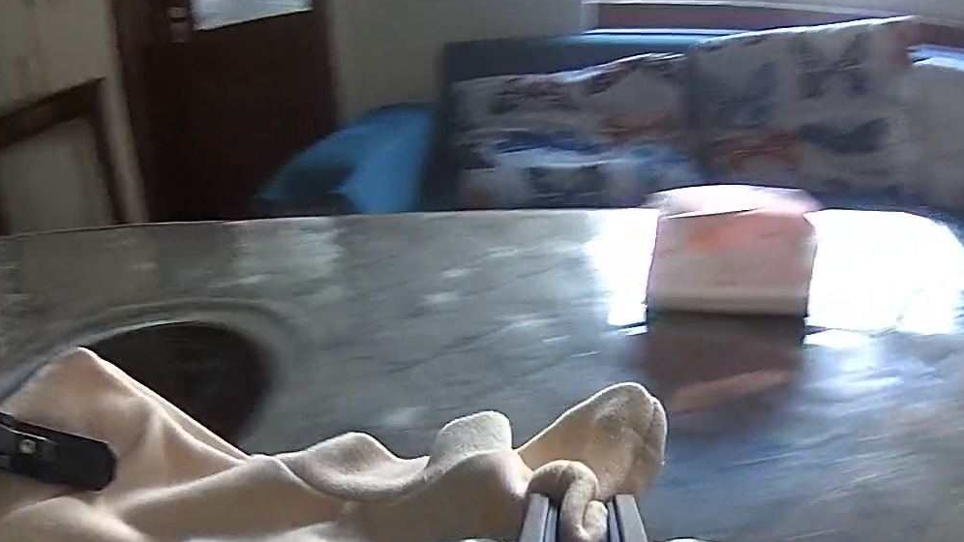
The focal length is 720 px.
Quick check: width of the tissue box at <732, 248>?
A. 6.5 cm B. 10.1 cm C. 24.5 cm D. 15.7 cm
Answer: B
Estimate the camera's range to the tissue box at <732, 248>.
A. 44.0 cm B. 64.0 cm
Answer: A
